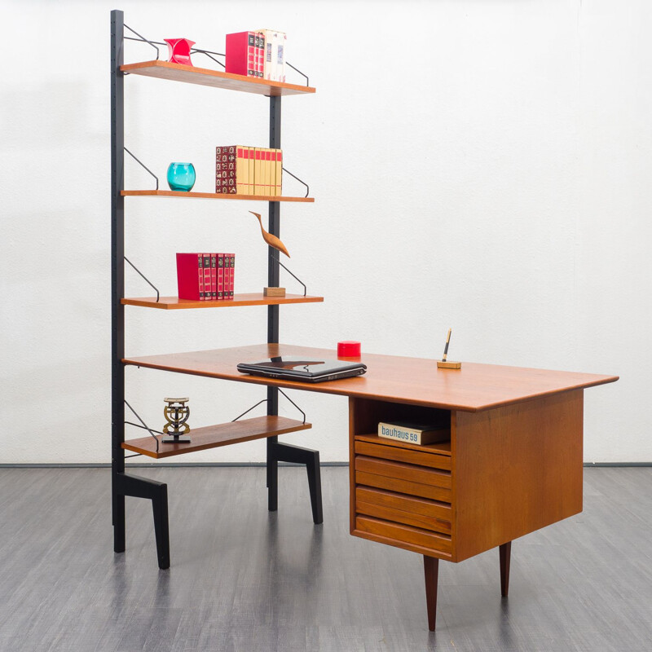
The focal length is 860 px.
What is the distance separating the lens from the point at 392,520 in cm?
268

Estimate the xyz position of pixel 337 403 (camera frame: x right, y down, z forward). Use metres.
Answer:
(0.06, 0.44, 4.96)

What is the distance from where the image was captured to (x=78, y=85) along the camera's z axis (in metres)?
4.67

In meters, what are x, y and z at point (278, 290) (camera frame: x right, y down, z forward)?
(-0.21, -0.16, 3.83)

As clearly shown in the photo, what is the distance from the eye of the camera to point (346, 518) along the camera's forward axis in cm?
395

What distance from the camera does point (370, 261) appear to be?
4.88 meters

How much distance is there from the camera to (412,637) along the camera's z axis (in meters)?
2.71

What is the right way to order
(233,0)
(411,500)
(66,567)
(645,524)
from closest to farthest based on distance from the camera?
(411,500), (66,567), (645,524), (233,0)

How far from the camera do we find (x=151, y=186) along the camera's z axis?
4754 millimetres

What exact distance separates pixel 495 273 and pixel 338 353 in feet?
5.65

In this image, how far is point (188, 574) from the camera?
324cm

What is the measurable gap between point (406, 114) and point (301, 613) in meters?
2.93

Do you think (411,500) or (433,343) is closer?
(411,500)

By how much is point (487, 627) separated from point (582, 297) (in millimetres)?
2572

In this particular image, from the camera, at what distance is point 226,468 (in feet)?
16.0

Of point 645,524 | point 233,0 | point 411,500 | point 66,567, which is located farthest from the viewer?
point 233,0

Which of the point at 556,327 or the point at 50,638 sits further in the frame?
the point at 556,327

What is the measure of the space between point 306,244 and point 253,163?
52.0 inches

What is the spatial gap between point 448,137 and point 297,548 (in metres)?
2.49

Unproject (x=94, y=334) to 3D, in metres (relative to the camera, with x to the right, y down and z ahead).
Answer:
(-1.30, 0.05, 4.81)

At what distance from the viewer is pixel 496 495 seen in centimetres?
265

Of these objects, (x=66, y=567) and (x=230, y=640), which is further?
(x=66, y=567)

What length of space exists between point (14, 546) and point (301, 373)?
5.05 ft
